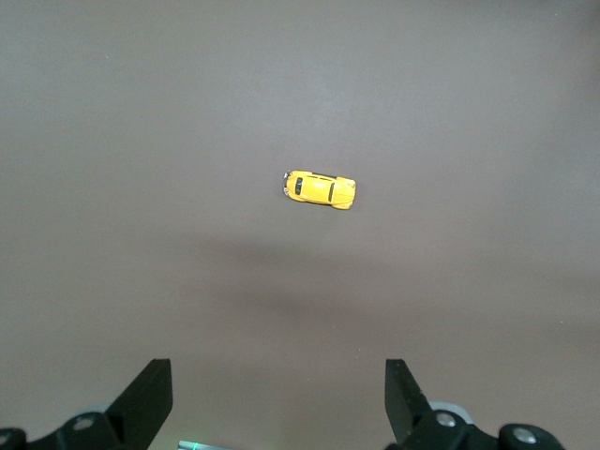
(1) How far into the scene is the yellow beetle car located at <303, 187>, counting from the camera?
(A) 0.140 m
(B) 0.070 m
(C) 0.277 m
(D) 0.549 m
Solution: D
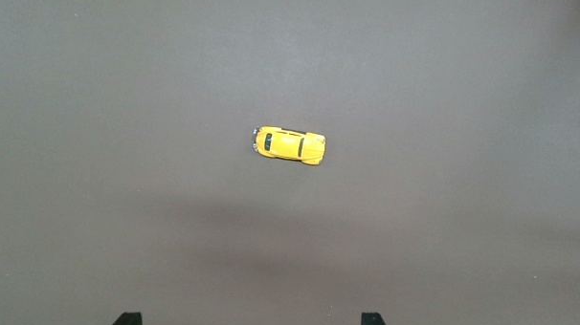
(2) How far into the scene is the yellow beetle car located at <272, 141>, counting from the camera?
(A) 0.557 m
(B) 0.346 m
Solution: A
